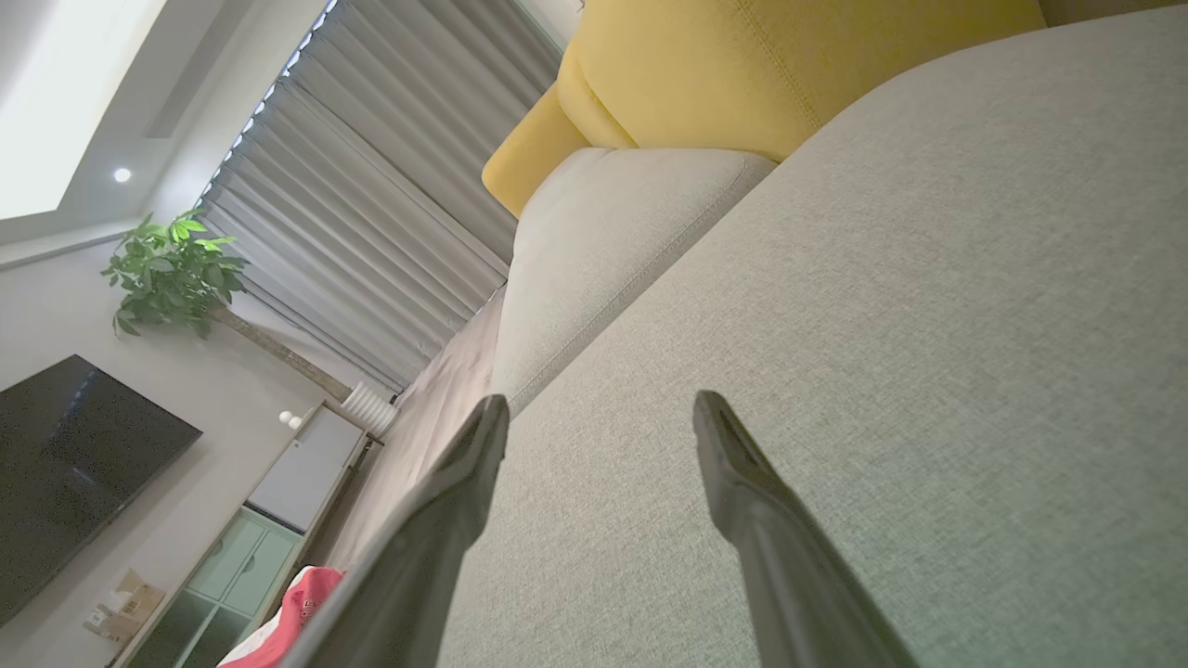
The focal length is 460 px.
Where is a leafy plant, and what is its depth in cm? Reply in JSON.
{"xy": [173, 275], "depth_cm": 266.6}
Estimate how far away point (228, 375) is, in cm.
296.3
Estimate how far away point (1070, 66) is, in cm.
22.8
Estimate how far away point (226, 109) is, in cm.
305.0
